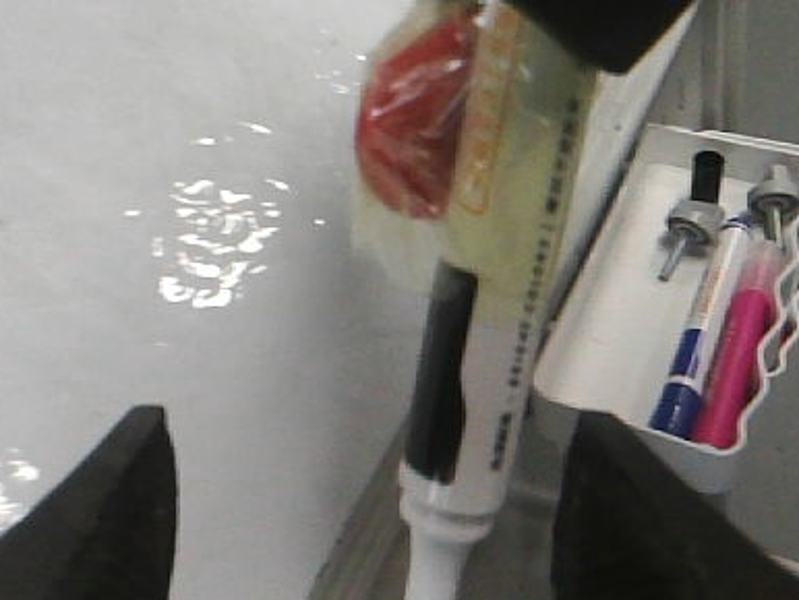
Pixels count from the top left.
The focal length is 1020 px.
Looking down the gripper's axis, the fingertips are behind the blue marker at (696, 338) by 0.30 metres.
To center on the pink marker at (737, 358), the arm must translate right.
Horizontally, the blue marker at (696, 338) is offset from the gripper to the right.
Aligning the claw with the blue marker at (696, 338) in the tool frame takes 0.15 metres to the right and 0.15 metres down.
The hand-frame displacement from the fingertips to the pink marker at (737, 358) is 0.16 metres to the right, 0.15 metres down and 0.28 metres forward.
